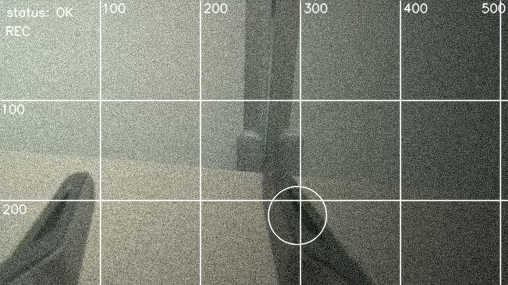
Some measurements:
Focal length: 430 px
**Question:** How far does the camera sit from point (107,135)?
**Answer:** 68.9 cm

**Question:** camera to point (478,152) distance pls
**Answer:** 67.7 cm

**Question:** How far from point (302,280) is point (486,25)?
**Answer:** 59.8 cm

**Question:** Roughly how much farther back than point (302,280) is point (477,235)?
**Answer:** 21.9 cm

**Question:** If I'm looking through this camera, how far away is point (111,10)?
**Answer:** 58.7 cm

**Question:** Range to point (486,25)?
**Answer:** 59.1 cm

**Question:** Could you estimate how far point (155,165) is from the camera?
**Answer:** 37.0 cm

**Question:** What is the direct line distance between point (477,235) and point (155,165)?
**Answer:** 23.9 cm

